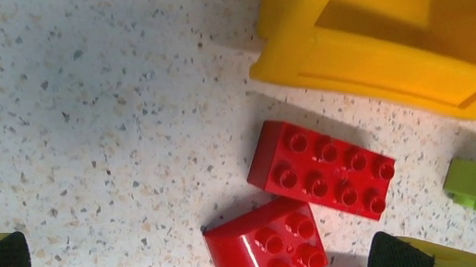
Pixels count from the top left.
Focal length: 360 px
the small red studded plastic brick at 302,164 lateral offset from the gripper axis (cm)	4.5 to the right
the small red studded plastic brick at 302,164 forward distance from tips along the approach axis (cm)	6.7
